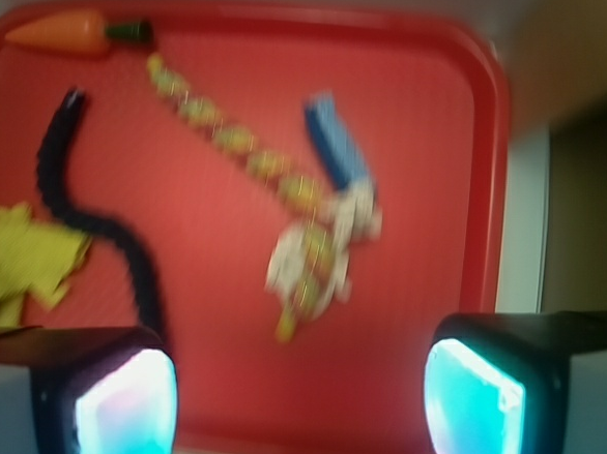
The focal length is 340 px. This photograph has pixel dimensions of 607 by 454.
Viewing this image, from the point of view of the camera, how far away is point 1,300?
0.754ft

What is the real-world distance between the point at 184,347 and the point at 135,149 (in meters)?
0.147

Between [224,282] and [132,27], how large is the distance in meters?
0.194

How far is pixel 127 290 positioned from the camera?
0.780 feet

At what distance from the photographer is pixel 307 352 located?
238mm

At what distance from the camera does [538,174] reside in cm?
24.1

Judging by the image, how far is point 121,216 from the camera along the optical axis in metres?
0.238

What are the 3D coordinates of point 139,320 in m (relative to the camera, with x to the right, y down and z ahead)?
(-0.116, 0.066, 0.235)

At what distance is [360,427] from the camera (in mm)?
237

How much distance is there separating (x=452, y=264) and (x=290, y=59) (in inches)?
7.35

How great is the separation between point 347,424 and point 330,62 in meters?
0.259

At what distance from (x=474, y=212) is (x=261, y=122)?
164 mm

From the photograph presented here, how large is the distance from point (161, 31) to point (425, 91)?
20.0 centimetres

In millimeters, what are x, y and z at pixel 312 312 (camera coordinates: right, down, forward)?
(6, 60, 237)

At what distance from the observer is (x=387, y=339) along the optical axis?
24.0 cm

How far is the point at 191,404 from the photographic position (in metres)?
0.234

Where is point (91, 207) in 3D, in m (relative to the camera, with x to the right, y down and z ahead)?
(-0.155, -0.014, 0.239)

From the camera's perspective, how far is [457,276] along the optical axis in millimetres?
243
